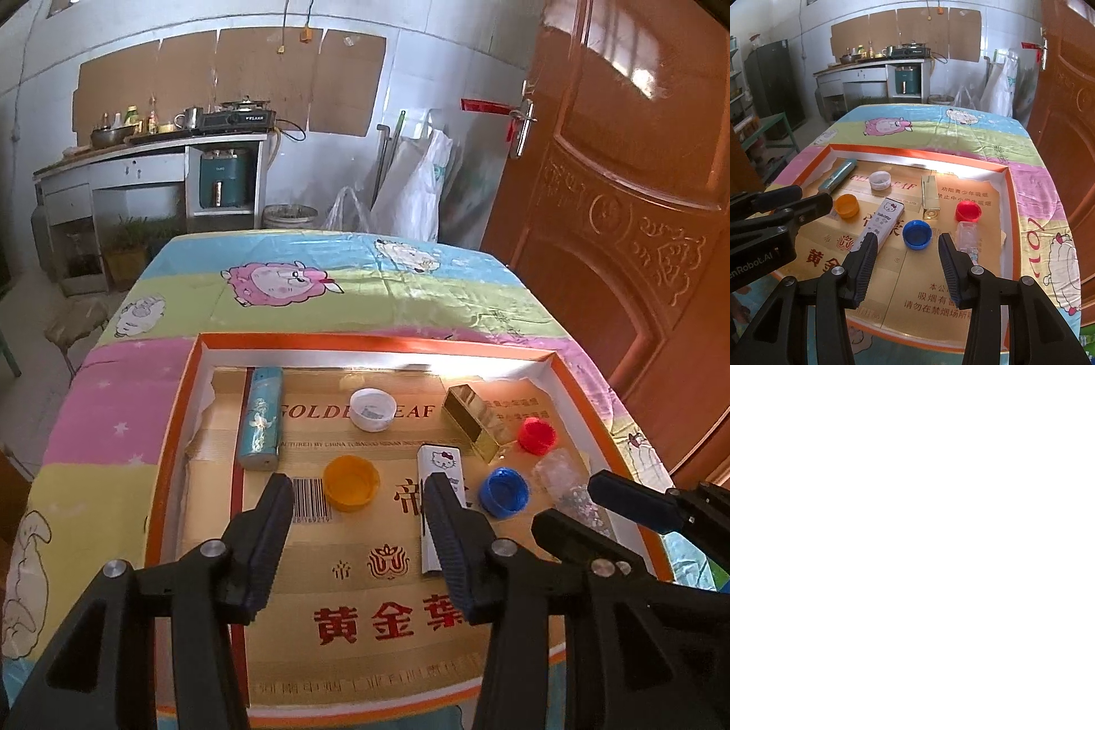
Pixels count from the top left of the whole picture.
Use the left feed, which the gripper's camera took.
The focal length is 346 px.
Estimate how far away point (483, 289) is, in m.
0.427
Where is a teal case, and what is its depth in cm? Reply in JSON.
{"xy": [259, 425], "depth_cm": 19.3}
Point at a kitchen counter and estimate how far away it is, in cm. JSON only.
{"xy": [151, 163], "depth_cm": 101.0}
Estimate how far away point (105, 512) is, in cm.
14.9
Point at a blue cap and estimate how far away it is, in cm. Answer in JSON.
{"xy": [503, 492], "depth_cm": 19.3}
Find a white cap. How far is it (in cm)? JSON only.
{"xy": [373, 409], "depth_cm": 22.1}
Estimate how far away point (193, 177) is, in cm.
117.8
